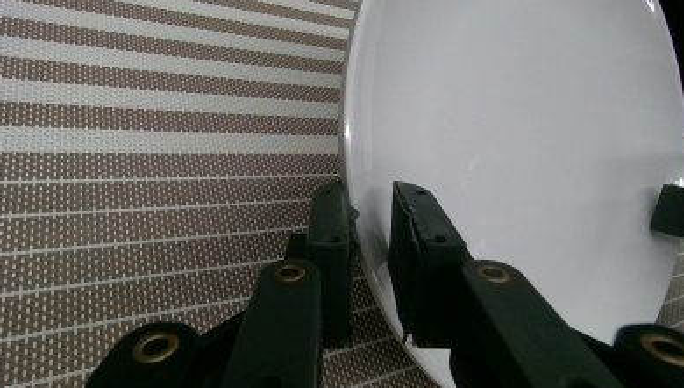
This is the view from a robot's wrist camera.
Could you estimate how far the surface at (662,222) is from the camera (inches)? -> It's 7.4 in away.
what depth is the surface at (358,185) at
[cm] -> I'd say 11.0 cm.
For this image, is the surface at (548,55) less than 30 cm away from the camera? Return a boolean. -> true
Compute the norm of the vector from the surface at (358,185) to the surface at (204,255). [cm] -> About 6.7 cm.
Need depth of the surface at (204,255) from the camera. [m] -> That's 0.139 m.
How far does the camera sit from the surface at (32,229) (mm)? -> 120 mm from the camera.
